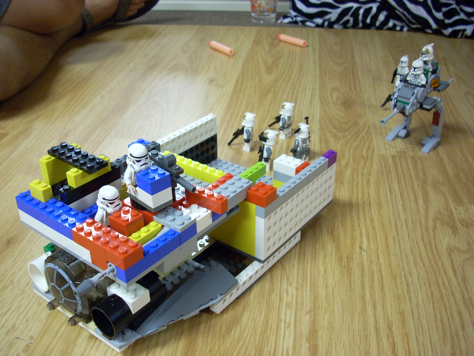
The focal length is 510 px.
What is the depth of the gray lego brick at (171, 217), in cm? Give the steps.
Endpoints: (153, 217), (195, 221)
Actual size ≈ 2.9 cm
Apparent size = √((195 - 153)² + (221 - 217)²) = 42 px
Distance from the camera = focal length × actual size / apparent size = 510 × 2.9 / 42 = 35.2 cm
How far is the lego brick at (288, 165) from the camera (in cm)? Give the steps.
Endpoints: (272, 169), (303, 161)
Actual size ≈ 3.0 cm
Apparent size = √((303 - 272)² + (169 - 161)²) = 32 px
Distance from the camera = focal length × actual size / apparent size = 510 × 3.0 / 32 = 47.8 cm
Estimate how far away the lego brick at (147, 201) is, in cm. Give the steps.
Endpoints: (128, 196), (172, 196)
Actual size ≈ 3.0 cm
Apparent size = 172 - 128 = 44 px
Distance from the camera = focal length × actual size / apparent size = 510 × 3.0 / 44 = 34.8 cm
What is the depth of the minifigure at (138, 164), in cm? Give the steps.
Endpoints: (142, 144), (133, 194)
Actual size ≈ 3.4 cm
Apparent size = √((142 - 133)² + (194 - 144)²) = 51 px
Distance from the camera = focal length × actual size / apparent size = 510 × 3.4 / 51 = 34.0 cm
